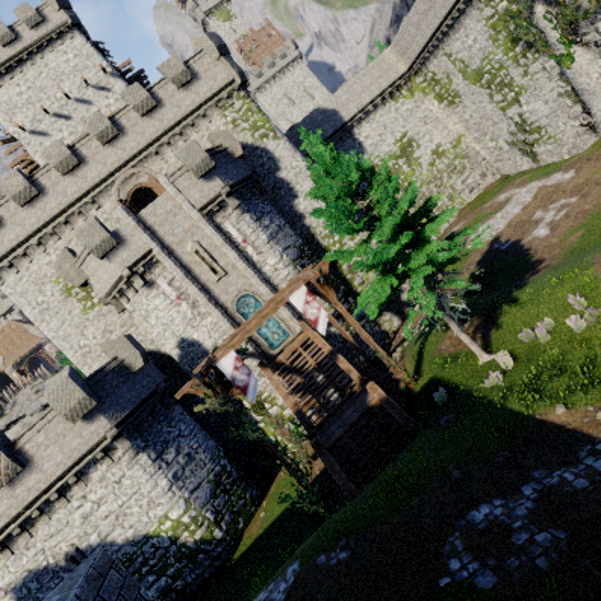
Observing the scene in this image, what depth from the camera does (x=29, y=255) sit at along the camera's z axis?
31399 millimetres

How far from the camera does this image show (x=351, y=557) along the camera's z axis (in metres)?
12.0

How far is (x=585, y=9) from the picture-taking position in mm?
24574

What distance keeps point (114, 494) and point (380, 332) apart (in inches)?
675

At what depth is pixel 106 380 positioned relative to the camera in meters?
25.2

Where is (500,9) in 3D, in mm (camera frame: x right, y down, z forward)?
(13216, -19273, 29176)

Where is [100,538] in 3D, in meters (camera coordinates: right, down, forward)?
(-9.12, 10.87, 24.86)

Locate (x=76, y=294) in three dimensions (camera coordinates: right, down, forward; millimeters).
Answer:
(-13692, -579, 31717)

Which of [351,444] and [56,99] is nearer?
[351,444]

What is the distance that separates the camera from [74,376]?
24040mm

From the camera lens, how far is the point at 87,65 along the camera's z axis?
41792 millimetres

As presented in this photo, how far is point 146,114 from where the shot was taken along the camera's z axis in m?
31.5

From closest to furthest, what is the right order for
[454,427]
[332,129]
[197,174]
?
[454,427], [197,174], [332,129]

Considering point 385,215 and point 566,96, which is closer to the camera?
point 385,215

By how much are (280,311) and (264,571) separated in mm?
13124

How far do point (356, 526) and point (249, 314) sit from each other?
707 inches

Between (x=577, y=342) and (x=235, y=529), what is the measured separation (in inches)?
756

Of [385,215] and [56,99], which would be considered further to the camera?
[56,99]

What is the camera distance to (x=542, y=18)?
26.7 metres

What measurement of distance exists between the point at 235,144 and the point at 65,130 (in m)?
19.7

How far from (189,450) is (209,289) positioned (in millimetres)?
8708

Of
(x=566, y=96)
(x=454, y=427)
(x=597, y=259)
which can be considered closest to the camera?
(x=454, y=427)

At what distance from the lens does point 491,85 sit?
35.1 metres
